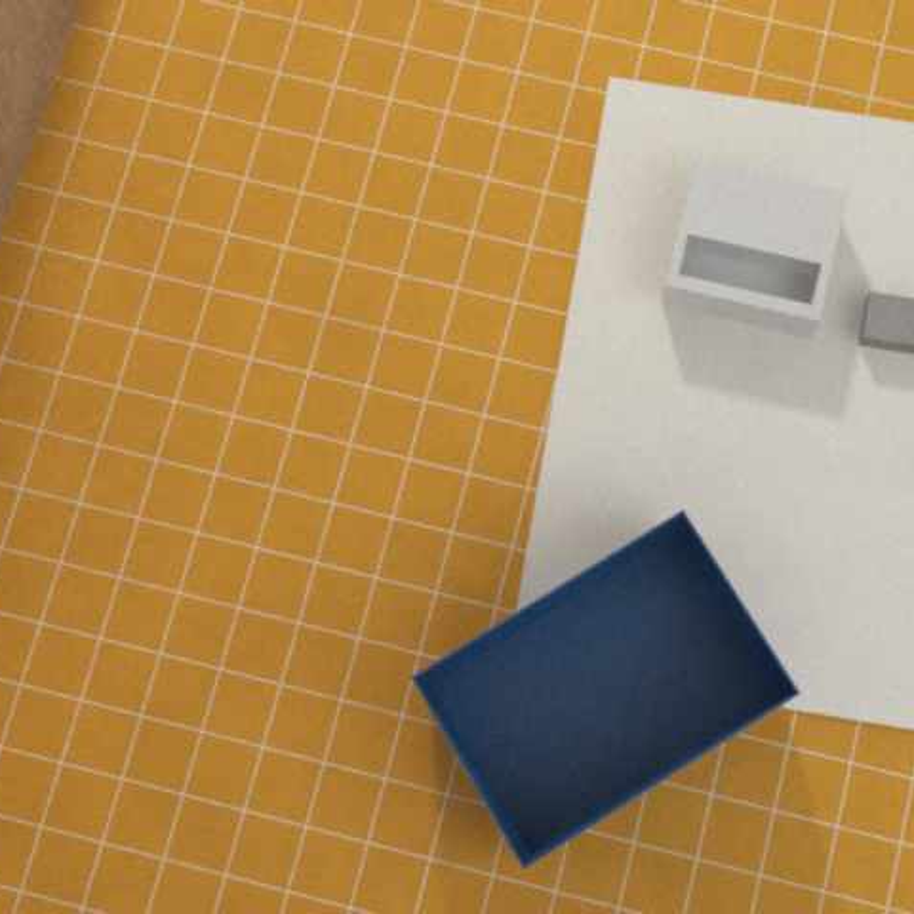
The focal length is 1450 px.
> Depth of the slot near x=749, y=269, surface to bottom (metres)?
roughly 0.027 m
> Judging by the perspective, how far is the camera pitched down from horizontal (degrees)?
roughly 77 deg
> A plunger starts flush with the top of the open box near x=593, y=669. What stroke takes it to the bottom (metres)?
roughly 0.089 m
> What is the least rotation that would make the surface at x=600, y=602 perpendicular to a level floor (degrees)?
roughly 90 deg
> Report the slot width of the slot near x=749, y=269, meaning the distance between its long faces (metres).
roughly 0.029 m
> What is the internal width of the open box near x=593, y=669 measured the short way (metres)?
roughly 0.127 m
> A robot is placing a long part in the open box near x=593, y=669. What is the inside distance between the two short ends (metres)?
roughly 0.190 m
